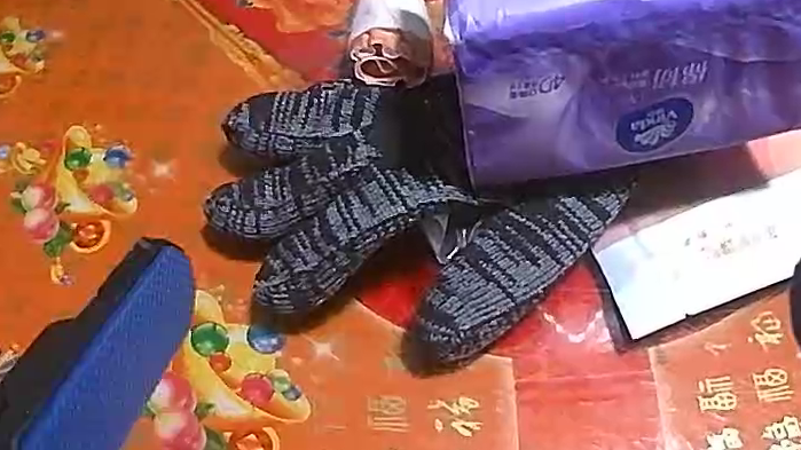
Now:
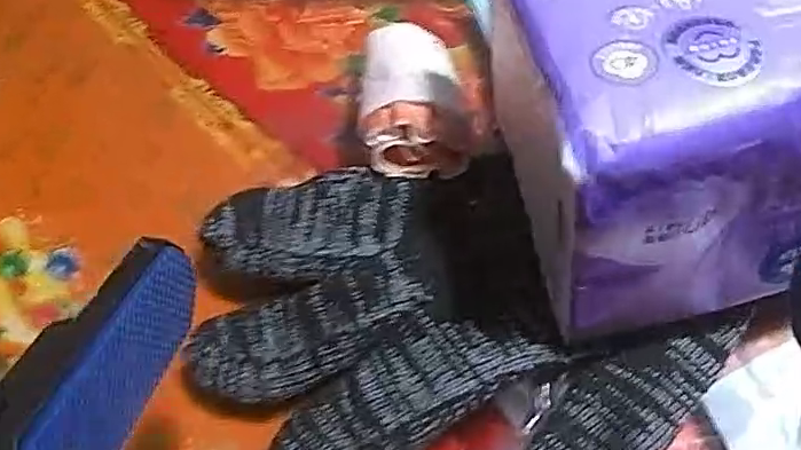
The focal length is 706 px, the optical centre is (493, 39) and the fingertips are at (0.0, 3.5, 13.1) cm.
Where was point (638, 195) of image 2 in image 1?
[498, 58]
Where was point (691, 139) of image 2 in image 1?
[533, 20]
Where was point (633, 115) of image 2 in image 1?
[494, 4]
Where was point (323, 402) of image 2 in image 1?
[300, 231]
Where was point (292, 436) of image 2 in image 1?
[277, 256]
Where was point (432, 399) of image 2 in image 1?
[373, 219]
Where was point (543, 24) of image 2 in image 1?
out of view
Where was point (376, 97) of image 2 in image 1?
[360, 27]
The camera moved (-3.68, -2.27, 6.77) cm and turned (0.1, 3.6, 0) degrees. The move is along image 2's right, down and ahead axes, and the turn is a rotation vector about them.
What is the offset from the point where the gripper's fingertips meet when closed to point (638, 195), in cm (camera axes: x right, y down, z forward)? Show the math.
Same point in image 1: (498, 58)
Lens distortion: small
With the camera's turn undone = (498, 58) rotated by (-0.1, -3.6, 0) degrees = (454, 59)
Disparity in x = 454 - 638 = -184 px
Pixels from centre = 454 - 493 = -39 px
Depth = (focal length * move right - pixels from centre * move ahead) / disparity = (706 * (-3.68) - (-39) * 6.77) / (-184) = (-2598.08 - (-264.03)) / (-184) = -2334.05 / (-184) = 12.7 cm
Right of the camera = (x - centre x) * depth / focal length = (638 - 493) * 12.7 / 706 = 2.6 cm
Down from the camera = (y - centre y) * depth / focal length = (195 - 39) * 12.7 / 706 = 2.8 cm
Offset = (right, down, depth) - fingertips = (2.6, 2.8, 12.7) - (0.0, 3.5, 13.1) = (2.6, -0.7, -0.4) cm
Would the fingertips close on that exact spot? maybe
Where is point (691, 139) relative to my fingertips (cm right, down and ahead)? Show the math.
Same point in image 1: (533, 20)
Lens distortion: small
With the camera's turn undone = (533, 20) rotated by (-0.1, -3.6, 0) degrees = (489, 21)
Disparity in x = 489 - 691 = -202 px
Pixels from centre = 489 - 493 = -4 px
Depth = (focal length * move right - pixels from centre * move ahead) / disparity = (706 * (-3.68) - (-4) * 6.77) / (-202) = (-2598.08 - (-27.08)) / (-202) = -2571 / (-202) = 12.7 cm
Right of the camera: about 3.7 cm
Down from the camera: about 1.9 cm
Offset = (right, down, depth) - fingertips = (3.7, 1.9, 12.7) - (0.0, 3.5, 13.1) = (3.7, -1.6, -0.4) cm
Would the fingertips close on that exact spot? maybe
